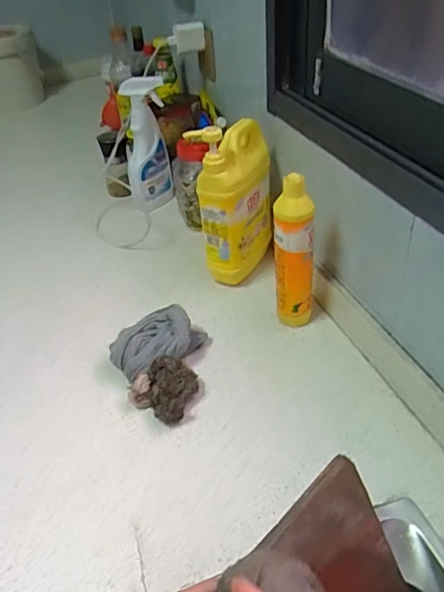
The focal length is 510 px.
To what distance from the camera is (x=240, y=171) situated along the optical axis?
0.767 metres

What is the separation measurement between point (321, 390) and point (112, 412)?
279 mm

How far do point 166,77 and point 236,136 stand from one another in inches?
20.37

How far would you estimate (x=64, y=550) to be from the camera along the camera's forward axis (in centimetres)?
53.5

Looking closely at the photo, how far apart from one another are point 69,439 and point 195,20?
846 millimetres

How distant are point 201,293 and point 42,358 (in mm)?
268

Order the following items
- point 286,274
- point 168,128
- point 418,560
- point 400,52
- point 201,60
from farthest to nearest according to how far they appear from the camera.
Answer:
point 168,128 → point 201,60 → point 286,274 → point 400,52 → point 418,560

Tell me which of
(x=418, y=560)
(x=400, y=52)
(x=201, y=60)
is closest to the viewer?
(x=418, y=560)

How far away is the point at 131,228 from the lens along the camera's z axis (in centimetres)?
103.8

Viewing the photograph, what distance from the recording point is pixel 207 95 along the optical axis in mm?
1132

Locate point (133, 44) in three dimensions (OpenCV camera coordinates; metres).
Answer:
(-0.225, -0.640, 1.332)

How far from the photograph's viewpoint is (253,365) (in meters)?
0.733

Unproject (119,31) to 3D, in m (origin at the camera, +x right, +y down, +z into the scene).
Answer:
(-0.256, -0.661, 1.312)

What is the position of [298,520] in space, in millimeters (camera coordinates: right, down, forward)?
(52, 151, 340)

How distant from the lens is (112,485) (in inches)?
23.11

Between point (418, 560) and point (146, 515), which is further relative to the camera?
point (146, 515)

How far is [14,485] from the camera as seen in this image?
598mm

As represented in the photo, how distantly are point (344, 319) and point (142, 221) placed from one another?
1.588 ft

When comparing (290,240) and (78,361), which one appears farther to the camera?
(78,361)

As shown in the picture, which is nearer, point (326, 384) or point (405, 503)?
point (405, 503)

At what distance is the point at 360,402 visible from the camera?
25.81 inches

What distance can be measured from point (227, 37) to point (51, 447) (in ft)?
2.674

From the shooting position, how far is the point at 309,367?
71.4 cm
